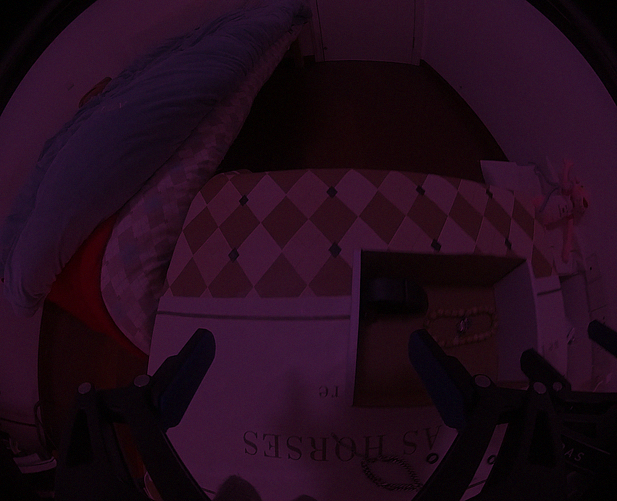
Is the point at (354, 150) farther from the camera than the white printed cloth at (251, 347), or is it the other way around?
the point at (354, 150)
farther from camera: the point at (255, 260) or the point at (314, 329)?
the point at (255, 260)
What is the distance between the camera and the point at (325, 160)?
94.2cm
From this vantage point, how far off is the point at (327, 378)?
20.8cm
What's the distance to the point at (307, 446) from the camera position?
18.0cm
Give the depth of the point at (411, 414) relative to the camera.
18.0cm
